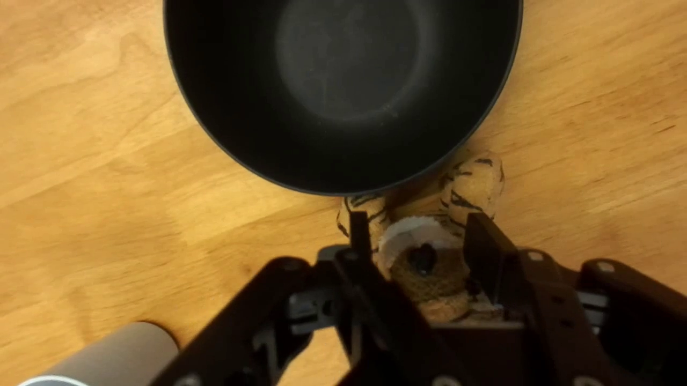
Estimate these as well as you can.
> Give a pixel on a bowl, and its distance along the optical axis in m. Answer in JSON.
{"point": [344, 155], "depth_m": 0.24}
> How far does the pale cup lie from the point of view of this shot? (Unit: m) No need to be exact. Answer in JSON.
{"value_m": 0.26}
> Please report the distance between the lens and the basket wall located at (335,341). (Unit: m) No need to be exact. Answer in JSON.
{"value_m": null}
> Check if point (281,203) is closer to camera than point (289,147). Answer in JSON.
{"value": false}
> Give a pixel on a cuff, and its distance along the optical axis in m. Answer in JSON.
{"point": null, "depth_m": null}
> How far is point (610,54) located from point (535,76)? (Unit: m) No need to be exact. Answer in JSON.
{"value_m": 0.04}
